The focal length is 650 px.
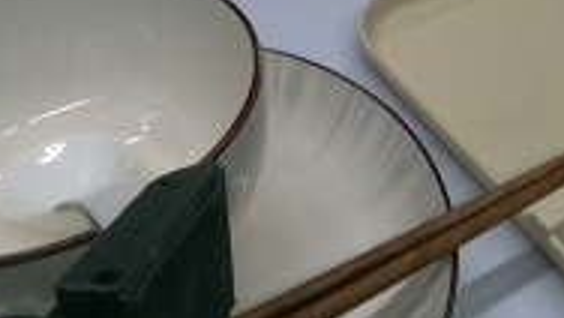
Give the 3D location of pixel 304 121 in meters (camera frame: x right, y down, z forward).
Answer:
(0.009, -0.014, 0.243)

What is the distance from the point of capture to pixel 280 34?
0.996 ft

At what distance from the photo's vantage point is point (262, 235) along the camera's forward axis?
0.725 ft

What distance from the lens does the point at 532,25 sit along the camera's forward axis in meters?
0.290

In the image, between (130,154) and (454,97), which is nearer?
(130,154)

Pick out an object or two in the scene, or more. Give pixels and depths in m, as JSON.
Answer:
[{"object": "white spoon", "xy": [52, 178], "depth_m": 0.216}, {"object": "chopsticks", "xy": [436, 238], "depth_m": 0.171}]

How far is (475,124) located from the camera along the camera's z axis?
0.824 feet

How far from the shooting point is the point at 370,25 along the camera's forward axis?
0.291 meters

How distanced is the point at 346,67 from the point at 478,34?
0.207ft

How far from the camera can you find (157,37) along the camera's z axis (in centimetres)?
22.0

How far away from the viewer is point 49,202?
21.2cm

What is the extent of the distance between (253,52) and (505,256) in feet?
0.354

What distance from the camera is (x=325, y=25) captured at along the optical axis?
0.306 meters

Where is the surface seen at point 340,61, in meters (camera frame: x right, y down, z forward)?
(0.027, -0.043, 0.287)

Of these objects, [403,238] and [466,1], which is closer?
[403,238]

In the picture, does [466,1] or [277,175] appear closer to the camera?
[277,175]

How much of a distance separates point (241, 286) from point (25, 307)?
7.3 cm

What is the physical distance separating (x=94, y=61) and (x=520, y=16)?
0.623 feet
